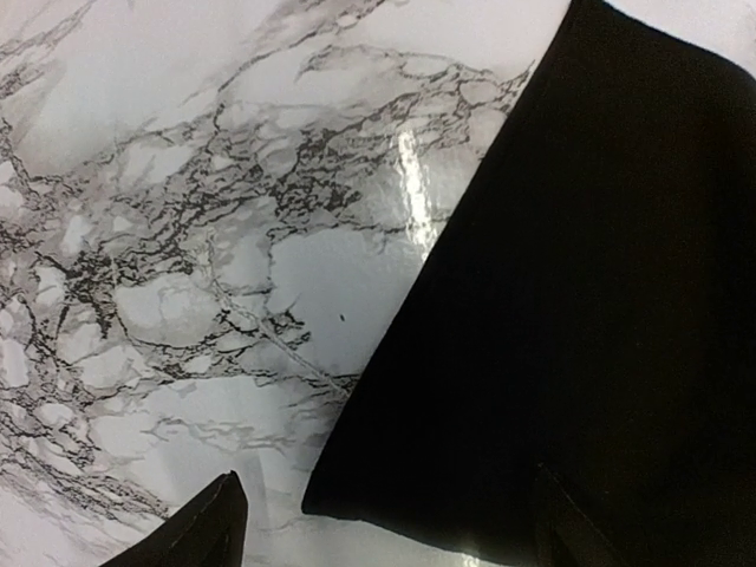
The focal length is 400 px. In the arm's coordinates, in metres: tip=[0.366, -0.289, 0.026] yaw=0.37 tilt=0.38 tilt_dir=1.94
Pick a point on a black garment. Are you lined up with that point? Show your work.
Black garment: at (568, 343)
Going straight down, the gripper lands at: (389, 465)
Offset right in the image ~ 0.054 m
Offset up in the image ~ 0.036 m
Image right, in the arm's axes = (cos(yaw), sin(yaw)) = (cos(0.37), sin(0.37)) = (0.932, 0.362)
Image up, in the arm's axes = (-sin(yaw), cos(yaw)) = (-0.362, 0.932)
Move = offset right * image right + offset up * image up = 0.054 * (0.932, 0.362) + 0.036 * (-0.362, 0.932) = (0.037, 0.053) m
Target = tip + move = (0.366, -0.289) + (0.037, 0.053) = (0.403, -0.236) m
Distance to move = sqrt(0.037**2 + 0.053**2) = 0.065 m
Lined up (within 0.02 m)? 0.065 >= 0.02, so no
